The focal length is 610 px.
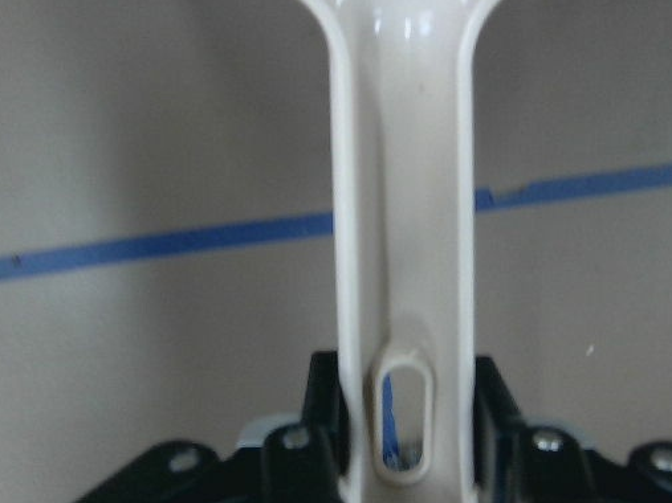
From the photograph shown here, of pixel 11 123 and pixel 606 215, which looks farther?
pixel 606 215

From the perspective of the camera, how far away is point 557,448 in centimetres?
10.3

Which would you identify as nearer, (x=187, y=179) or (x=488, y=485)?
(x=488, y=485)

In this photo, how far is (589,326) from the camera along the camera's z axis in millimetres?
269

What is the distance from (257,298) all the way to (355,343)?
4.61 inches

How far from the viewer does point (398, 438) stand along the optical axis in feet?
0.529

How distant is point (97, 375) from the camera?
26.1 cm

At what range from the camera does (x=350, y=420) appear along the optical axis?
142mm

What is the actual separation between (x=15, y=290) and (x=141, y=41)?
11.2 centimetres

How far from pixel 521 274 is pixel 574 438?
162 millimetres

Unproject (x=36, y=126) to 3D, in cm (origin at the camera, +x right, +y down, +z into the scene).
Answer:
(-11.4, -4.8, 23.6)

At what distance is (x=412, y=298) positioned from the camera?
153mm

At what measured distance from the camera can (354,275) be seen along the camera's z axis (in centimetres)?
14.6

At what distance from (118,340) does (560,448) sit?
0.201m

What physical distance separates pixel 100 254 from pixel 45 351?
1.88 inches

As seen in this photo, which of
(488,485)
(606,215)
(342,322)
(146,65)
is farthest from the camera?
(606,215)

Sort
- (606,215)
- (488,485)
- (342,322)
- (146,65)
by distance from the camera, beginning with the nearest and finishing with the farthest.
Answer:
(488,485)
(342,322)
(146,65)
(606,215)

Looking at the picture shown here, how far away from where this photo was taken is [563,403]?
276 millimetres

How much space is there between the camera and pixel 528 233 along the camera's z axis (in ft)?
0.845

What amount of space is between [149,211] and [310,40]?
9.2 centimetres

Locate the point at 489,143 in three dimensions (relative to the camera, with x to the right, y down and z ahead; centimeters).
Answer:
(6.3, -4.4, 24.8)

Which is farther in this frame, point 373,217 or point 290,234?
point 290,234

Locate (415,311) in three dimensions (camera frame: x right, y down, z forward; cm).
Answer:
(2.0, 1.5, 15.3)
